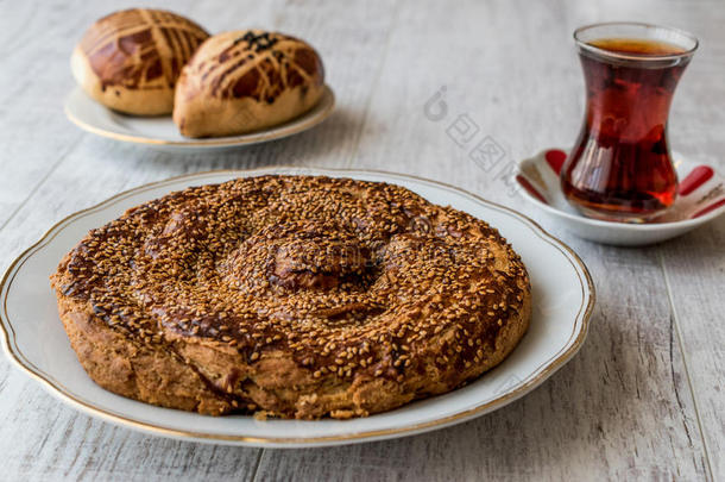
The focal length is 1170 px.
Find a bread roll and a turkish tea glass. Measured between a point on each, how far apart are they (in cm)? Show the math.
Bread roll: pixel (246, 83), depth ≈ 65.3 cm
Turkish tea glass: pixel (625, 120), depth ≈ 56.2 cm
Gap in the image plane ≈ 19.3 cm
Depth gap = 65.3 - 56.2 = 9.1 cm
Distance = sqrt(gap in the image plane^2 + depth gap^2) = sqrt(19.3^2 + 9.1^2) = 21.3 cm
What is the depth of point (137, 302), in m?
0.468
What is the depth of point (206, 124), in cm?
64.9
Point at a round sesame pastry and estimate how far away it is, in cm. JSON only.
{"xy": [290, 298], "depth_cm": 47.7}
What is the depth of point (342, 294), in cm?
47.7
